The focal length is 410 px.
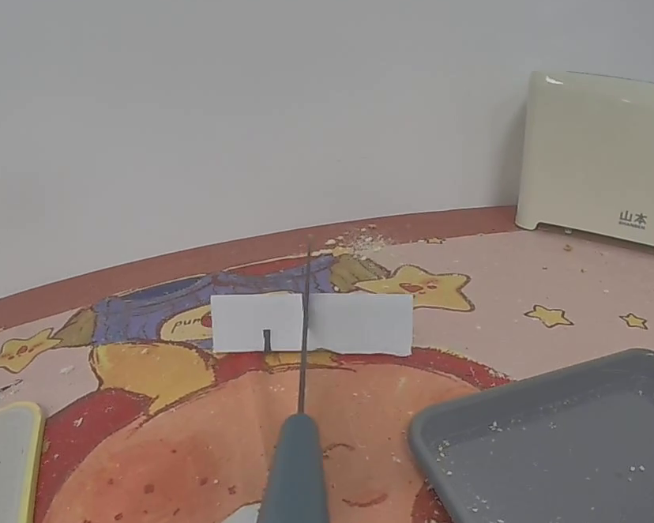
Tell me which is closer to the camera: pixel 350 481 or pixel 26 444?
pixel 350 481

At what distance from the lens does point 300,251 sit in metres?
0.401

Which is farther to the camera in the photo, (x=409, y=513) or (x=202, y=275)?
(x=202, y=275)

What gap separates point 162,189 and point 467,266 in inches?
12.04

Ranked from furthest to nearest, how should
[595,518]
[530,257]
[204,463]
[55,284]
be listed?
[55,284] → [530,257] → [204,463] → [595,518]

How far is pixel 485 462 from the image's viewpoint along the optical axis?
0.144m

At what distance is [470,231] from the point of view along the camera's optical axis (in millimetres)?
426

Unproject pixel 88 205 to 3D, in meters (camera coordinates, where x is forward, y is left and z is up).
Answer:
(0.403, 0.246, 0.072)

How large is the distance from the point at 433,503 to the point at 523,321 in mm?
157

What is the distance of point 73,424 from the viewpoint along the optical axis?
0.600ft

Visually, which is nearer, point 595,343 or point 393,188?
point 595,343

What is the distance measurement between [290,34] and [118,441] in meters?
0.397

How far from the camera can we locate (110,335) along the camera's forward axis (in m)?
0.276

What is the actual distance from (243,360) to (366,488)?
4.53 inches

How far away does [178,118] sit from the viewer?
404 mm

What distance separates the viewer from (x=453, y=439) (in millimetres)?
156

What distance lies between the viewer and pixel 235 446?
163 millimetres

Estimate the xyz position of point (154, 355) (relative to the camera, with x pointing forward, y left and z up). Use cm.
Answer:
(24.4, 11.0, -5.6)

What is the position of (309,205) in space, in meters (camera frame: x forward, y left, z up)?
(0.466, 0.019, 0.063)

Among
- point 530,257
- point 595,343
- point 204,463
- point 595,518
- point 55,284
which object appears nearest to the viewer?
point 595,518

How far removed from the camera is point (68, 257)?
16.22 inches

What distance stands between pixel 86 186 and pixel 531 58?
20.24 inches

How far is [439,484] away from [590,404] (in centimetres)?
9.9
